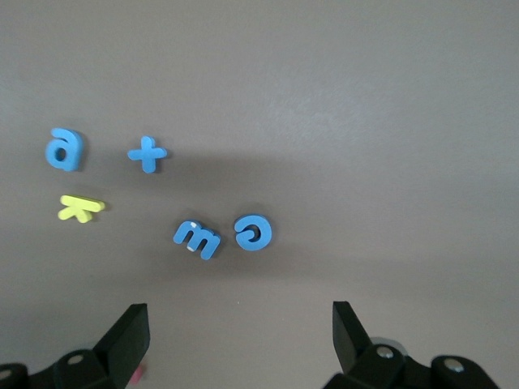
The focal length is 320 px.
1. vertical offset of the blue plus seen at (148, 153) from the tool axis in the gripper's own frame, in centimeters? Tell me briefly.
Move the gripper 8.3 centimeters up.
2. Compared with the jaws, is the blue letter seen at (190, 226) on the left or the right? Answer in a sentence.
Relative to the gripper, the blue letter seen at (190, 226) is on the left.
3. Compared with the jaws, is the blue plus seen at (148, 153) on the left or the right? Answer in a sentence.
Relative to the gripper, the blue plus seen at (148, 153) is on the left.
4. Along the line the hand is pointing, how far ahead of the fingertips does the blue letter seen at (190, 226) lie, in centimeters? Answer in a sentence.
Along where the gripper points, the separation between its tips and the blue letter seen at (190, 226) is 10.9 centimeters.
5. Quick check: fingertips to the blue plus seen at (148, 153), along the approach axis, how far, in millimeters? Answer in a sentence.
The forward offset of the blue plus seen at (148, 153) from the gripper's fingertips along the gripper's pointing direction is 104 millimeters.
